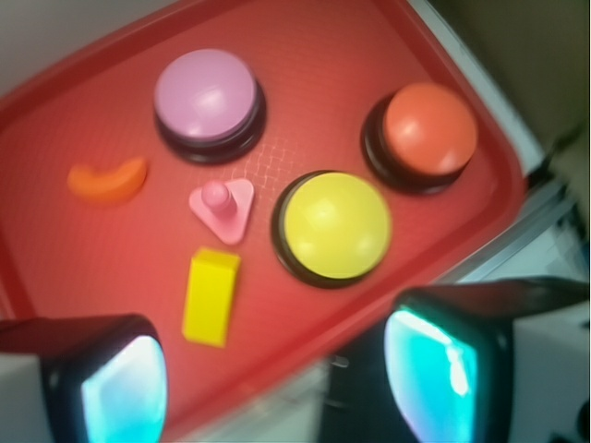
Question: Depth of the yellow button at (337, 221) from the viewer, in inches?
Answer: 7.7 in.

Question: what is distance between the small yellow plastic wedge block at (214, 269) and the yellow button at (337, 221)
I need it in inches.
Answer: 3.4 in.

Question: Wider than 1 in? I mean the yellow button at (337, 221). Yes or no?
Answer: Yes.

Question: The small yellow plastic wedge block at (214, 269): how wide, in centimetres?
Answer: 3.1 cm.

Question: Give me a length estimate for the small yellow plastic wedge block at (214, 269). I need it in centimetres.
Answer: 6.4 cm.

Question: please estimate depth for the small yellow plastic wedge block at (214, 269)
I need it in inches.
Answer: 8.0 in.

